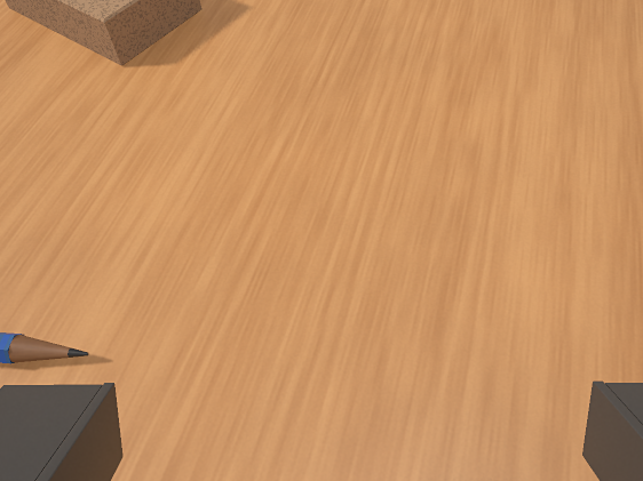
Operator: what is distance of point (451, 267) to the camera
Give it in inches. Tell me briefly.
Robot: Measured from the camera, point (451, 267) is 6.3 inches away.
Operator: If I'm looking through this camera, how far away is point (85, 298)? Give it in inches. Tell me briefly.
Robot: Point (85, 298) lies at roughly 6.3 inches from the camera.
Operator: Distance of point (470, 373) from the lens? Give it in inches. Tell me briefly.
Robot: Point (470, 373) sits 5.6 inches from the camera.
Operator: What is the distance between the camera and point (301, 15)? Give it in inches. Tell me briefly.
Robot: The distance between the lens and point (301, 15) is 9.2 inches.
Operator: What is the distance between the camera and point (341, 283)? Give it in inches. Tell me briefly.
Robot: Point (341, 283) has a depth from the camera of 6.2 inches.
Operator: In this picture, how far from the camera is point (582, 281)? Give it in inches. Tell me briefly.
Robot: In camera coordinates, point (582, 281) has a depth of 6.1 inches.
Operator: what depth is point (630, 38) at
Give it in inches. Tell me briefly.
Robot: Along the camera's viewing axis, point (630, 38) is 8.5 inches out.
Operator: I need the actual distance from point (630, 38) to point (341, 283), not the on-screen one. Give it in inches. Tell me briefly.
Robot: The actual distance between point (630, 38) and point (341, 283) is close to 6.1 inches.
